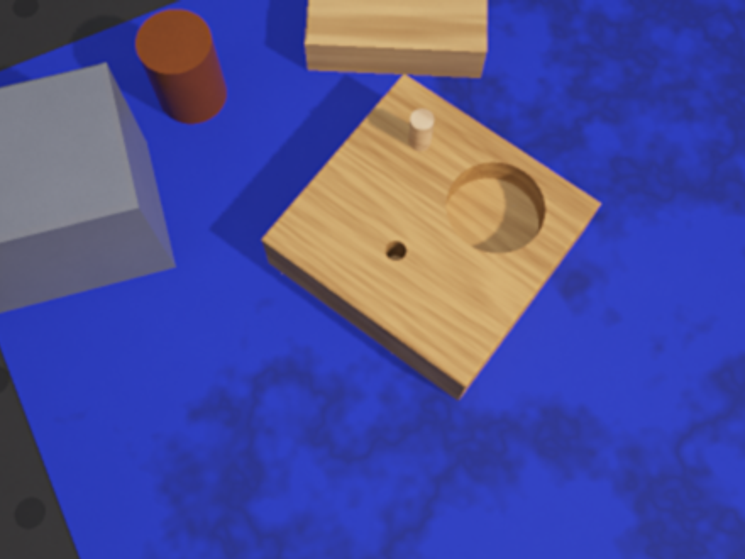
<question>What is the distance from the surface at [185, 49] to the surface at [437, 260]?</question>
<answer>around 10 cm</answer>
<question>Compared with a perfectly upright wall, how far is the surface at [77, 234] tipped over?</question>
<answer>around 0 degrees</answer>
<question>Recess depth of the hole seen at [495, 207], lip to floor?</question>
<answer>around 1 cm</answer>
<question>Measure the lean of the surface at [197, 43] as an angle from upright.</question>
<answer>around 90 degrees</answer>
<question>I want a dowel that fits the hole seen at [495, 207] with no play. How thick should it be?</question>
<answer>around 3 cm</answer>
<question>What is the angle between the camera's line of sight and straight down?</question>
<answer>around 20 degrees</answer>
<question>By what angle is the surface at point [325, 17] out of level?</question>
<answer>around 0 degrees</answer>
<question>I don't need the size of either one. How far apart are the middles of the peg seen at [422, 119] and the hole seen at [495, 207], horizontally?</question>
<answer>around 3 cm</answer>
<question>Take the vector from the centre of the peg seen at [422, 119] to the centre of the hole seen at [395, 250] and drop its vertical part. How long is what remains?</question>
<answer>around 4 cm</answer>
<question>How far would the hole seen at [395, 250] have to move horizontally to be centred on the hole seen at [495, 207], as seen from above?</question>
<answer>around 3 cm</answer>
